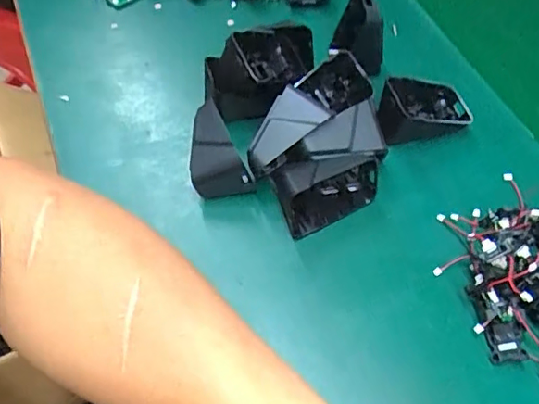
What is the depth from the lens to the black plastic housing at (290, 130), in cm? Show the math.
Edge pixels: (251, 170), (325, 107)
Actual span across the line of sight ≈ 6.7 cm
Apparent span = √((325 - 251)² + (170 - 107)²) = 97 px
Focal length ≈ 540 px
Distance from the camera = focal length · actual span / apparent span = 540 · 6.7 / 97 = 37.3 cm
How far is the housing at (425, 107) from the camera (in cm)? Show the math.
Edge pixels: (376, 113), (471, 113)
Actual span across the line of sight ≈ 7.3 cm
Apparent span = 471 - 376 = 95 px
Distance from the camera = focal length · actual span / apparent span = 540 · 7.3 / 95 = 41.5 cm
